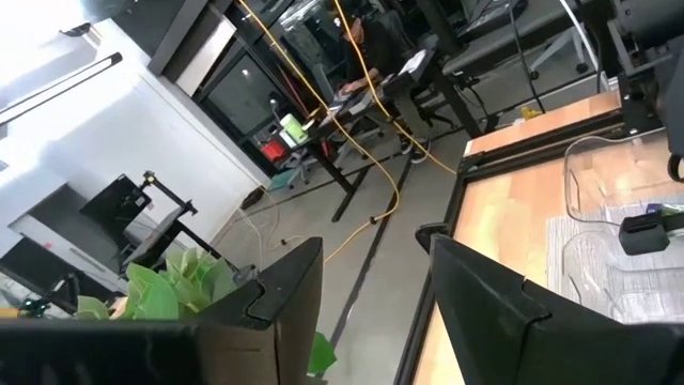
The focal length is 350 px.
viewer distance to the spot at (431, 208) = 2.50 m.
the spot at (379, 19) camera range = 2.74 m.
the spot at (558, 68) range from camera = 2.71 m.
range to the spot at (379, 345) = 1.87 m.
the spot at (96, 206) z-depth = 2.73 m.
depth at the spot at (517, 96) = 2.80 m.
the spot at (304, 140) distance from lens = 2.80 m.
